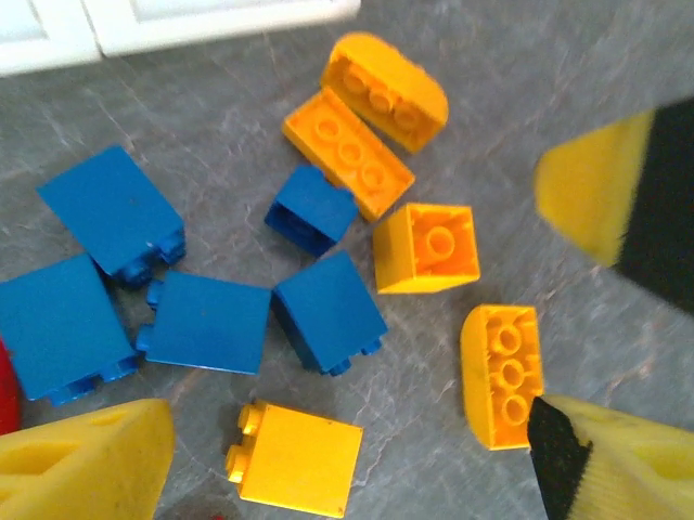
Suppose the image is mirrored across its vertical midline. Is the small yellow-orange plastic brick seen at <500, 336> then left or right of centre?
left
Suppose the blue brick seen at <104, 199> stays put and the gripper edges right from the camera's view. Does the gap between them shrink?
no
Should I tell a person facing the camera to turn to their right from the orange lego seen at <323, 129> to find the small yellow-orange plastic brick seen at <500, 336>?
no
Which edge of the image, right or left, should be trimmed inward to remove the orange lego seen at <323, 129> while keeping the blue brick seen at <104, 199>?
right
